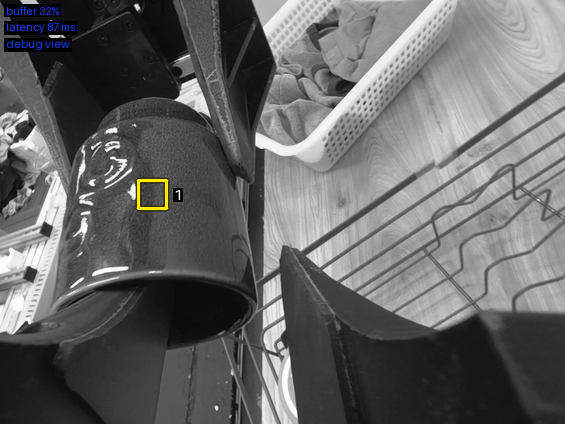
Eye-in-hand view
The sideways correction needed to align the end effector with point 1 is 2 centimeters left.
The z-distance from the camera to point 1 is 11 centimeters.
